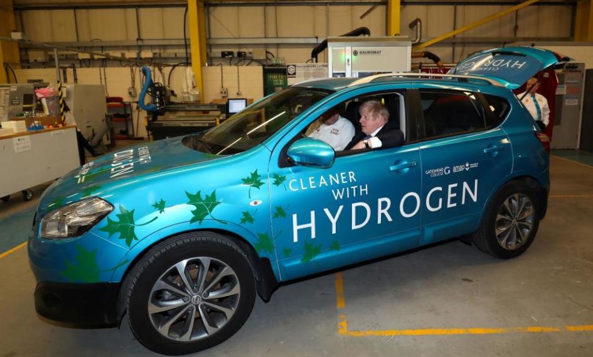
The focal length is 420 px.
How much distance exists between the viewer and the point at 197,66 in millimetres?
13203

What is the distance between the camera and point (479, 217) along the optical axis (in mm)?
3360

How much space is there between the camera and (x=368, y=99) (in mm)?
3423

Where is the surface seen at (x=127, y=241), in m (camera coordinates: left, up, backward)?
(0.87, -0.32, -2.17)

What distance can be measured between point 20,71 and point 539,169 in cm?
1556

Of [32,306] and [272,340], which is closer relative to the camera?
[272,340]

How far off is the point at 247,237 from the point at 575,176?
6.81m

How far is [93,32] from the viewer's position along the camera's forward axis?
1446 cm

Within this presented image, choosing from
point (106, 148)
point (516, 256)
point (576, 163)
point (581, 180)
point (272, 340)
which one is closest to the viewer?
point (272, 340)

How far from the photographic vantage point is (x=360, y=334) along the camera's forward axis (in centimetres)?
265

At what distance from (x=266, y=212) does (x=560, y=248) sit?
3077 millimetres

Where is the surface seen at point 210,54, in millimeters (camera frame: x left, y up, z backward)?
(2939, 4215, -14352)

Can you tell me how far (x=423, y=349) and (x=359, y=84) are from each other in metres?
1.75

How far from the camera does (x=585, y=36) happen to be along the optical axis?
13.7 m

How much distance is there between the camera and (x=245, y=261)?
2462 millimetres

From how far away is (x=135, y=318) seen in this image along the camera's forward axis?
226cm

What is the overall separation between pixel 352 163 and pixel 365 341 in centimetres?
110

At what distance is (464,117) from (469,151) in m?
0.33

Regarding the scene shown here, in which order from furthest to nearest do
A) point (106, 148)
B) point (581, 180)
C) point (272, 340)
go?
point (106, 148) → point (581, 180) → point (272, 340)

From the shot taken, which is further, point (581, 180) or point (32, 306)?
point (581, 180)

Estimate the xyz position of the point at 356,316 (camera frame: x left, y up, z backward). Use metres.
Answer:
(-0.41, -0.94, -2.87)

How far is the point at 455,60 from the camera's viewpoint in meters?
14.6

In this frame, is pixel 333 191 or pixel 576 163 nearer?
pixel 333 191
